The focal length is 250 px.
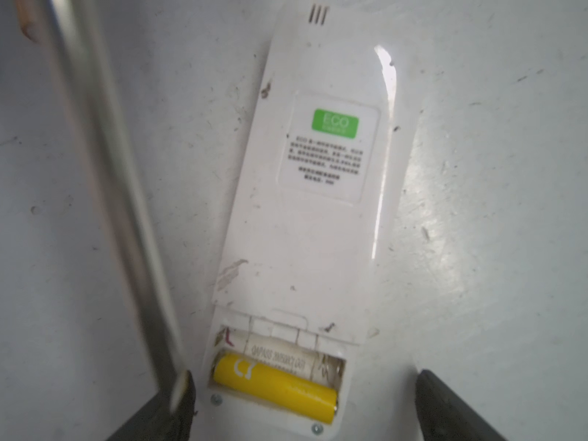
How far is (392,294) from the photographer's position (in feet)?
0.30

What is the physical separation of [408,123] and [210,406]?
12.4cm

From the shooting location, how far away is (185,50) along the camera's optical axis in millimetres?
108

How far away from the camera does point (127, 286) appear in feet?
0.33

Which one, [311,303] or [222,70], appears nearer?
[311,303]

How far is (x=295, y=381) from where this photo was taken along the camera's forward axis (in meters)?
0.08

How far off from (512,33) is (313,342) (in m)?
0.13

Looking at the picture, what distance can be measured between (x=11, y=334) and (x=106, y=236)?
5.5 cm

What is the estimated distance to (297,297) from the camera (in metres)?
0.09

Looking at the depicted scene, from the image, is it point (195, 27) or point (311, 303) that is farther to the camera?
point (195, 27)

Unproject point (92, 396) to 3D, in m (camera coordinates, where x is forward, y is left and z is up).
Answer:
(0.098, 0.083, -0.067)

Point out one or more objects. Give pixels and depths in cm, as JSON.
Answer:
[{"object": "white remote control", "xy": [307, 229], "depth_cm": 8.8}]

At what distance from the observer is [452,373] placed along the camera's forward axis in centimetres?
8.8

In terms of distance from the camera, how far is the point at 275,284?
0.284ft

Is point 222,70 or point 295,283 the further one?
point 222,70

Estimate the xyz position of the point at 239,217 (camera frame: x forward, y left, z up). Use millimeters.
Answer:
(90, 19, 0)

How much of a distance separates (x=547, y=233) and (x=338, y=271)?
0.08 metres

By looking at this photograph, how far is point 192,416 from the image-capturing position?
81 millimetres
